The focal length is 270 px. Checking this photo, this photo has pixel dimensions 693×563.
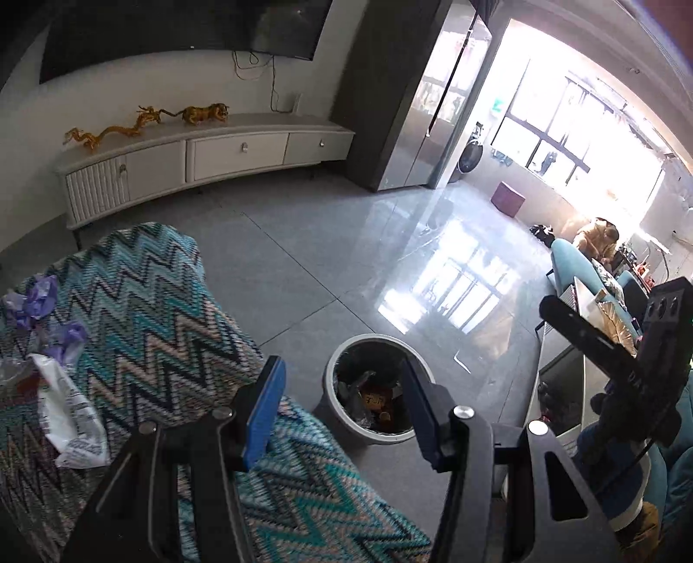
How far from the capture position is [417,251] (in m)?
1.466

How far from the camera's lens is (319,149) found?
1.564m

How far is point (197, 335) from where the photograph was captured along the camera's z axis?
250 mm

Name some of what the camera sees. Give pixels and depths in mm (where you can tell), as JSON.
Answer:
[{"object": "white printed wrapper", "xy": [72, 418]}, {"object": "zigzag-patterned bench", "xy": [164, 312], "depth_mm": 253}, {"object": "white trash bin", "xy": [377, 389], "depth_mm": 609}]

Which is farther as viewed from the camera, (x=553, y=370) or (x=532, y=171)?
(x=532, y=171)

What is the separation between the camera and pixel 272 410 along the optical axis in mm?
94

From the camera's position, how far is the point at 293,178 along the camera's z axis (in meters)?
1.681

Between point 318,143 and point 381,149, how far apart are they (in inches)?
17.33

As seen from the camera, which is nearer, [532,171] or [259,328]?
[259,328]

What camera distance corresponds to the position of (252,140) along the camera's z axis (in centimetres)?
116.9

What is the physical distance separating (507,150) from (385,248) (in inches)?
124.36

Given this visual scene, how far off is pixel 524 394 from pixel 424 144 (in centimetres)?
186.0

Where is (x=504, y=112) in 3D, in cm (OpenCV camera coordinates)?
(227.4, -253.1, 257.7)

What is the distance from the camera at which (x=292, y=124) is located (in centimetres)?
131.7

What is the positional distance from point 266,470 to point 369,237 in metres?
1.317

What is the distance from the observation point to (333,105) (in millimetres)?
1685

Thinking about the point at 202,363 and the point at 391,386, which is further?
the point at 391,386

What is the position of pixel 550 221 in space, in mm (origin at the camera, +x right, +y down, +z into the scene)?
(2905, -991, 2788)
